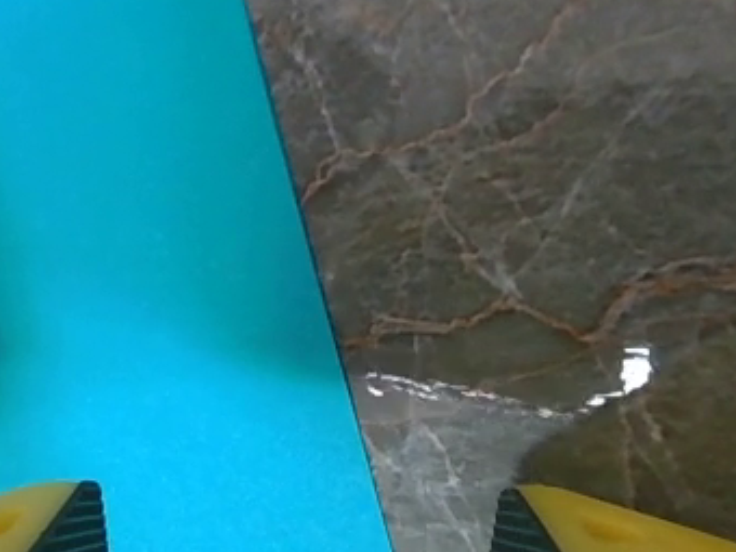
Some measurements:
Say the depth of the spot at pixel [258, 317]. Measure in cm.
about 10.5 cm
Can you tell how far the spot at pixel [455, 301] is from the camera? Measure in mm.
about 91 mm
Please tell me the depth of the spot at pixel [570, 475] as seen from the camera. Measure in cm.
about 9.2 cm
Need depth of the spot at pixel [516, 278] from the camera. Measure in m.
about 0.086 m
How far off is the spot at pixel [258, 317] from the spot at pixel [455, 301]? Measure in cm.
about 2.7 cm
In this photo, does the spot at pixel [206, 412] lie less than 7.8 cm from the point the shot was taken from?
no
